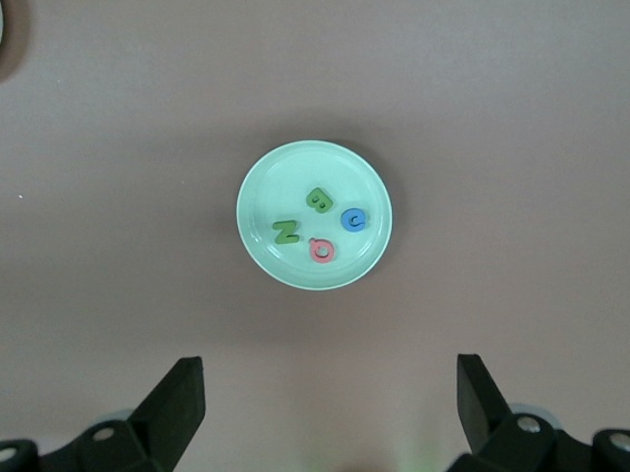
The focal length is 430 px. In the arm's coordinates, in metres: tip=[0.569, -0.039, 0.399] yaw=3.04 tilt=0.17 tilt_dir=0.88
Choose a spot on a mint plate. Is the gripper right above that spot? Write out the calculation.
Mint plate: pixel (265, 192)
Spot straight below the gripper: (375, 177)
Offset right in the image ~ -0.144 m
Offset up in the image ~ -0.024 m
Image right, in the arm's axes = (cos(yaw), sin(yaw)) = (cos(3.04), sin(3.04)) = (-0.995, 0.101)
Image up, in the arm's axes = (-sin(yaw), cos(yaw)) = (-0.101, -0.995)
Move = offset right * image right + offset up * image up = -0.144 * (-0.995, 0.101) + (-0.024) * (-0.101, -0.995) = (0.146, 0.009) m
Goal = tip + move = (0.569, -0.039) + (0.146, 0.009) = (0.715, -0.030) m
Distance to move = sqrt(0.146**2 + 0.009**2) = 0.146 m
Lined up (within 0.02 m)? 0.146 >= 0.02, so no
